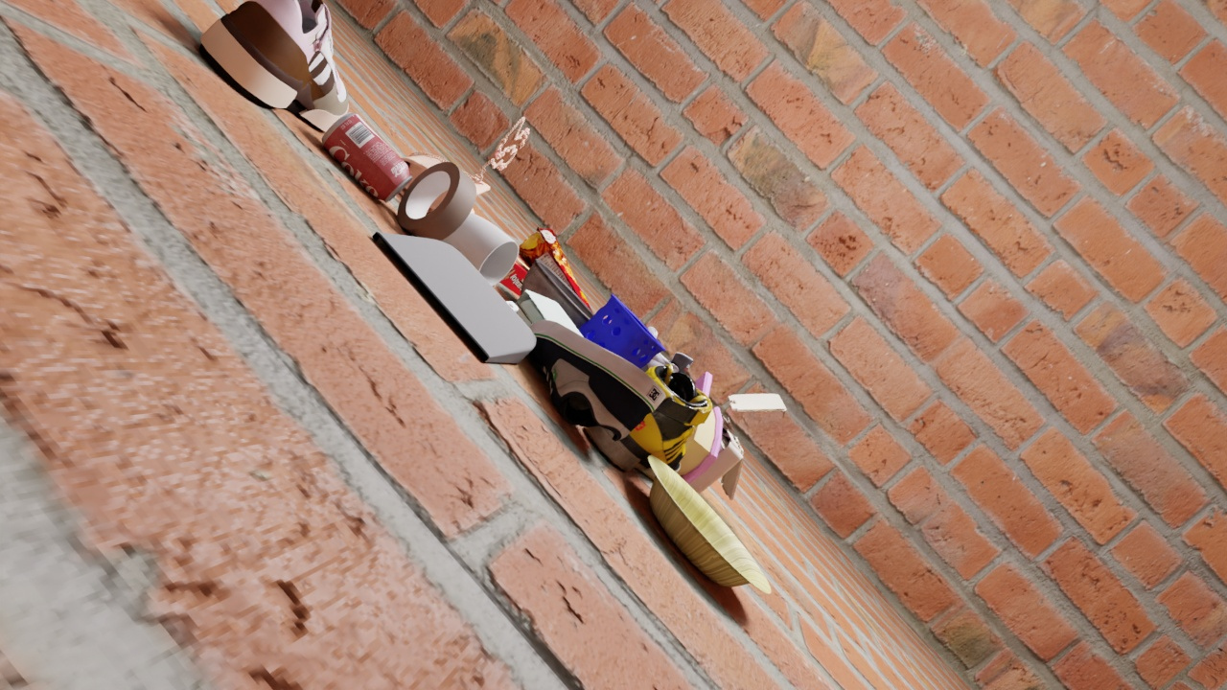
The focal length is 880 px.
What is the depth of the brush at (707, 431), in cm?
124.1
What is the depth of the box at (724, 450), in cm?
127.4
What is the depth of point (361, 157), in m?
0.964
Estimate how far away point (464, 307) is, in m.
0.929
